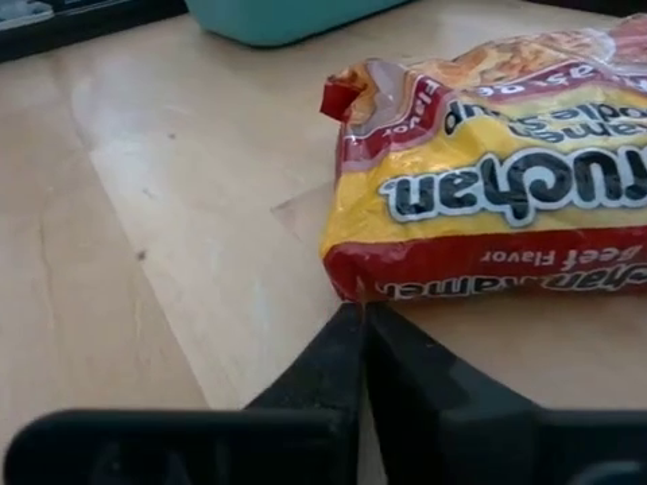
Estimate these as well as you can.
In this image, is the surface at (285, 127) over 10 cm away from the camera? Reply YES or NO.
YES.
In this image, is the surface at (51, 158) over 30 cm away from the camera? Reply YES or NO.
NO.
In this image, is the surface at (463, 341) over 20 cm away from the camera? Reply YES or NO.
NO.
In this image, is the surface at (14, 205) over 10 cm away from the camera? Reply YES or NO.
YES.
In this image, is the surface at (566, 100) over 5 cm away from the camera? Reply YES or NO.
YES.
In this image, is the surface at (49, 375) over 6 cm away from the camera? Reply YES or NO.
YES.
Is it more than 5 cm from the camera to the surface at (581, 309)? Reply YES or NO.
YES.
